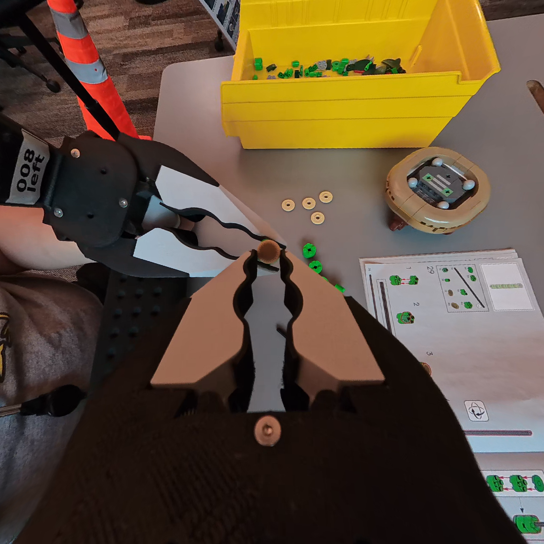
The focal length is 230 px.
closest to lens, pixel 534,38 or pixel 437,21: Pixel 437,21.
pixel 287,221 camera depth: 30.3 cm.
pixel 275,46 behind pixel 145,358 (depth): 30.3 cm.
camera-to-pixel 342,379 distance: 6.4 cm.
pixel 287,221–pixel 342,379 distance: 25.8 cm.
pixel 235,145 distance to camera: 35.1 cm.
